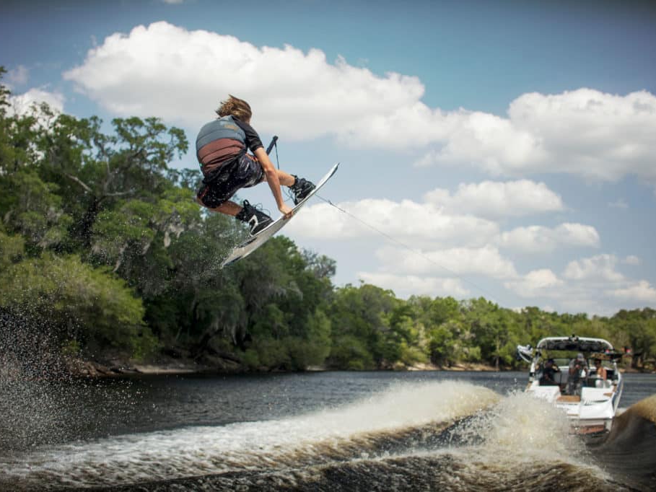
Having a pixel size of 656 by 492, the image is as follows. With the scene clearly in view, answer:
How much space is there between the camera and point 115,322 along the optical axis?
29.3 meters

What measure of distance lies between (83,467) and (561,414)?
466 inches

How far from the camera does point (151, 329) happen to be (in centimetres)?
3986

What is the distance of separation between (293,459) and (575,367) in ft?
39.2

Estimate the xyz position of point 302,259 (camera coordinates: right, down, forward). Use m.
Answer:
(-2.77, 1.41, 59.14)

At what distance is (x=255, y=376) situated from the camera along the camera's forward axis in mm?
39668

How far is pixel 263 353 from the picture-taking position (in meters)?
48.3

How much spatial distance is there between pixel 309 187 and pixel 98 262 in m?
26.4

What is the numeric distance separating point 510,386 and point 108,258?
2950cm

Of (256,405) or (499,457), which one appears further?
(256,405)

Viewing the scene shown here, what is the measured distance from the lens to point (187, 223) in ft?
108

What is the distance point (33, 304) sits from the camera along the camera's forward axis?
25.1m

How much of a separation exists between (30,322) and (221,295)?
15.0 meters

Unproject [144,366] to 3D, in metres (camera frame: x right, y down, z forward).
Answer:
(-12.05, 7.94, 36.50)

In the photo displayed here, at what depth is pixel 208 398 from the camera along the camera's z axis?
21.8m

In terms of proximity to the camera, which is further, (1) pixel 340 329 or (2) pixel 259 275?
(1) pixel 340 329

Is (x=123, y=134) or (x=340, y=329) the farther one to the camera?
(x=340, y=329)

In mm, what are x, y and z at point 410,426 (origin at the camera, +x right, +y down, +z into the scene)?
(1970, 4303, 13380)

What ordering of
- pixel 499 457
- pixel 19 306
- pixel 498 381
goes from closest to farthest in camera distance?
1. pixel 499 457
2. pixel 19 306
3. pixel 498 381

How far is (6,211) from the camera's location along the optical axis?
1114 inches

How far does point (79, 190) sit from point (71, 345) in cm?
1209

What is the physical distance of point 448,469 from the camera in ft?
31.1

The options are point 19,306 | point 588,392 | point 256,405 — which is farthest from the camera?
point 19,306
